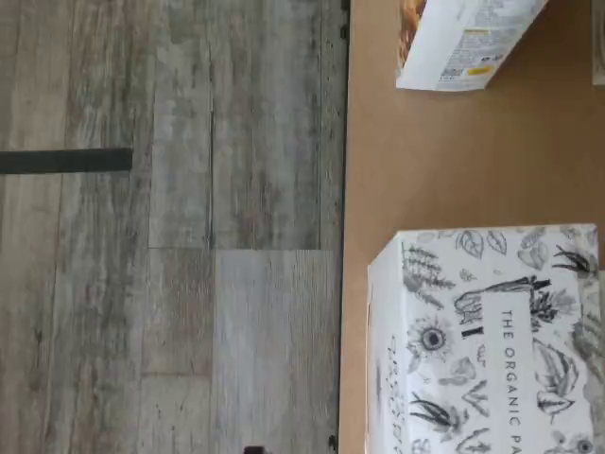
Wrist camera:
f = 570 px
Which sits further from the lens, the surface at (568, 353) or the surface at (591, 49)? The surface at (591, 49) is deeper.
What's the depth of the surface at (326, 396) in this frame (inches)? Close to 16.9 in.
how far apart the surface at (15, 431) and the surface at (326, 396)
Report lengths in inches. It's about 9.3 in.
Camera distance of the surface at (272, 128) (inches)? 17.9 in from the camera.
Could you estimate how far the surface at (164, 35) is from the camera (inches)? Close to 18.4 in.
How far off is the surface at (28, 162) from whoever took this picture (inches)? The surface at (28, 162) sits about 18.1 in away.
